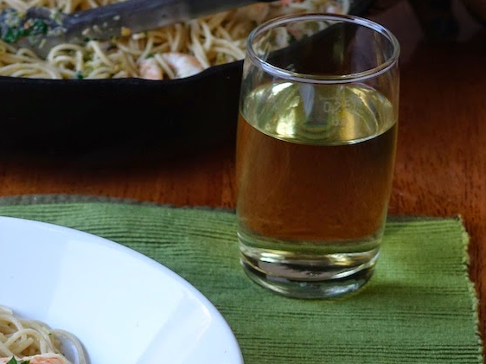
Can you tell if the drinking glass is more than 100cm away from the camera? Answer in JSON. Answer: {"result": false}
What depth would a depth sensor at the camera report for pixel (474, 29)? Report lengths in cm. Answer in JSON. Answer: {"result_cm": 107}
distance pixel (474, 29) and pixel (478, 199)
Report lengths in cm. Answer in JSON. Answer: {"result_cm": 21}
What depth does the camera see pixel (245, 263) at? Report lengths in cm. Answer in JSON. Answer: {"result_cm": 83}
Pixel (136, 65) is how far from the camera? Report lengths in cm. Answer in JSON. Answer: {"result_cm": 94}
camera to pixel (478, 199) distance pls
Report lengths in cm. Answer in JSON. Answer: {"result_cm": 89}
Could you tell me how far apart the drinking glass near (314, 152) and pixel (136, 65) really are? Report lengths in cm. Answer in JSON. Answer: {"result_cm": 19}
